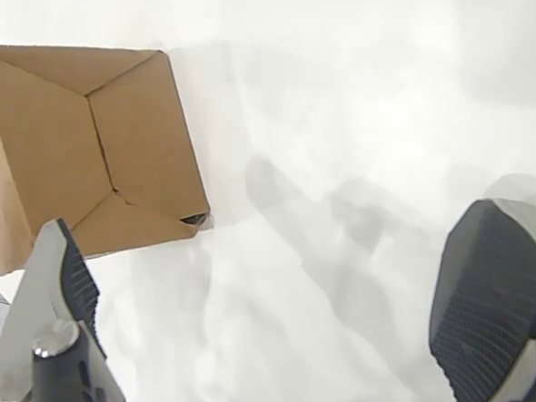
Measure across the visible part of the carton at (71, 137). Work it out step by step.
Real size ≈ 8.4 cm
Opposite edges: (54, 47), (95, 256)
Apparent size = √((95 - 54)² + (256 - 47)²) = 213 px
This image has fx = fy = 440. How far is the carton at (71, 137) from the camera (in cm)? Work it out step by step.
Depth = focal length × real size / apparent size = 440 × 8.4 / 213 = 17.4 cm
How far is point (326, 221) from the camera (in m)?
0.16
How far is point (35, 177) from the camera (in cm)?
16.2
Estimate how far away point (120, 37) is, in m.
0.23
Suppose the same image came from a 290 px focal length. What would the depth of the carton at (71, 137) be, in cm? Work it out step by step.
Depth = focal length × real size / apparent size = 290 × 8.4 / 213 = 11.4 cm
